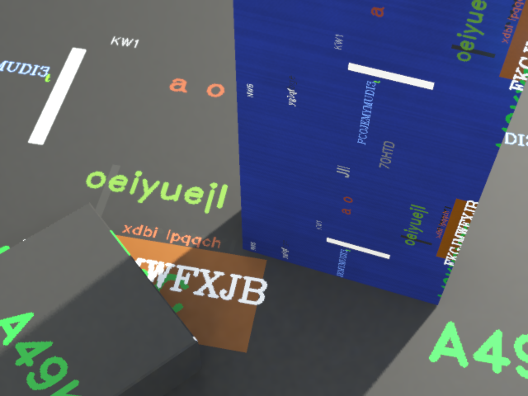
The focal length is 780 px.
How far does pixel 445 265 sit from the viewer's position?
0.310 meters

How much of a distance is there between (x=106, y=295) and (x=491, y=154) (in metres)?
0.157

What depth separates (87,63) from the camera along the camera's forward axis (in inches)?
16.61

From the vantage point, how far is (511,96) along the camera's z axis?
0.230 metres

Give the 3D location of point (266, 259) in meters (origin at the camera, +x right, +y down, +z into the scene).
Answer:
(0.001, 0.028, 0.350)

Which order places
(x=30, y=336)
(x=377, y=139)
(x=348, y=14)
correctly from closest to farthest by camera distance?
(x=348, y=14) < (x=377, y=139) < (x=30, y=336)

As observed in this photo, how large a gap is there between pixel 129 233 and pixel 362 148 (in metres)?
0.135

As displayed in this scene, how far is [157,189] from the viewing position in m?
0.373

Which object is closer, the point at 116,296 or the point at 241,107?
the point at 241,107

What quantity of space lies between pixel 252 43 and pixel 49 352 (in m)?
0.141

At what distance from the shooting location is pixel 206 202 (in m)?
0.368

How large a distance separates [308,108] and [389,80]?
33 mm

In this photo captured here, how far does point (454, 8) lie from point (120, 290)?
0.562 feet

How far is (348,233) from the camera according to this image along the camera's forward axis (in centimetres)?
31.5

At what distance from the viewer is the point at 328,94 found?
0.835ft

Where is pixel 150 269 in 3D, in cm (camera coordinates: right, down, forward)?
(-5.1, 3.2, 34.7)

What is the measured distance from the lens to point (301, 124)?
27.1 centimetres

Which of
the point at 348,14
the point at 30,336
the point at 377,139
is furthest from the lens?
the point at 30,336

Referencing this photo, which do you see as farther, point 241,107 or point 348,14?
point 241,107

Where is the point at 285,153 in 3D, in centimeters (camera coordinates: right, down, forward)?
(0.8, -1.6, 28.7)

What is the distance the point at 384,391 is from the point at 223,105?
0.170 meters

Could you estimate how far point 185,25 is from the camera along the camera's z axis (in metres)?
0.439
